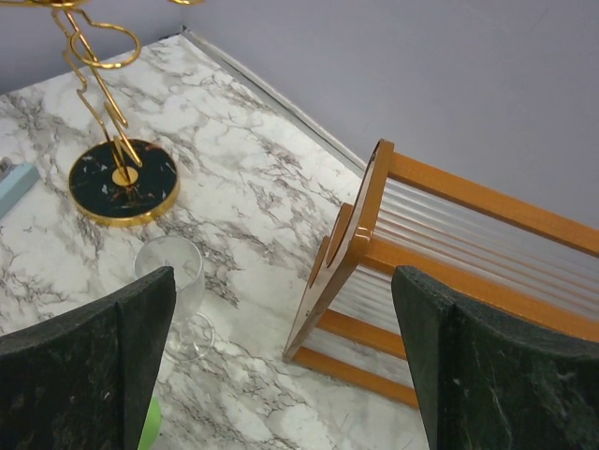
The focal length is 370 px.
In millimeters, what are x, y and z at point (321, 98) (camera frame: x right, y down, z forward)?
(38, -241, 696)

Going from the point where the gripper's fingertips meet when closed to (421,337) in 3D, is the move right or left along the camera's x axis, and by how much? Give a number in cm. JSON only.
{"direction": "right", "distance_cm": 4.5}

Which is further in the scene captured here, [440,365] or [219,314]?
[219,314]

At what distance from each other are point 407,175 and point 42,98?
0.661 metres

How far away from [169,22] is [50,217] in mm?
543

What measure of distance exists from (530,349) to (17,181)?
0.632 m

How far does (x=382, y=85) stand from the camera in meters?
0.592

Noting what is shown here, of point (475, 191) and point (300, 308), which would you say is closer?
point (475, 191)

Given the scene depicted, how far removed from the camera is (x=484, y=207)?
28.1 cm

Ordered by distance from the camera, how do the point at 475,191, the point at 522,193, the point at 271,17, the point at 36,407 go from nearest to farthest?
the point at 36,407, the point at 475,191, the point at 522,193, the point at 271,17

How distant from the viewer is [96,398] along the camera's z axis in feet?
0.291

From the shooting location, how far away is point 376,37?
0.551 meters

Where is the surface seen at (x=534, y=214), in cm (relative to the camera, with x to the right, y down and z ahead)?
(18.2, -1.0, 28.4)

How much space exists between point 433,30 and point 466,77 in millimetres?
77

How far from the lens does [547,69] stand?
429 millimetres

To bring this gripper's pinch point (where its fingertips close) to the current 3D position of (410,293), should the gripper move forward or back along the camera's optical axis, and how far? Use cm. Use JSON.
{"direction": "back", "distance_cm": 2.1}

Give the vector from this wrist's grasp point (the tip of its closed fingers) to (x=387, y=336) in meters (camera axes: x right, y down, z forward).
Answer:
(0.090, 0.086, 0.203)

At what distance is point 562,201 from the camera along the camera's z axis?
49.9 cm

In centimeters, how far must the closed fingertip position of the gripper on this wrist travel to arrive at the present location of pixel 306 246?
42.7

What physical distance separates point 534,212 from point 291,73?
55.2 centimetres

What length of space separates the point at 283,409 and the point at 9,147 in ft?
1.857

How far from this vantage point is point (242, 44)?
0.758 m

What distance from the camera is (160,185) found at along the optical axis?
0.558 metres

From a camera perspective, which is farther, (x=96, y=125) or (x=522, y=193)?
(x=96, y=125)

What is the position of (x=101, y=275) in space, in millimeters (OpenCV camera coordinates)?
(-268, 65, 490)

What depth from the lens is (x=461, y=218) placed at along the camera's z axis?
28.8 centimetres

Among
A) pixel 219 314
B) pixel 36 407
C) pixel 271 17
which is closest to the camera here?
pixel 36 407
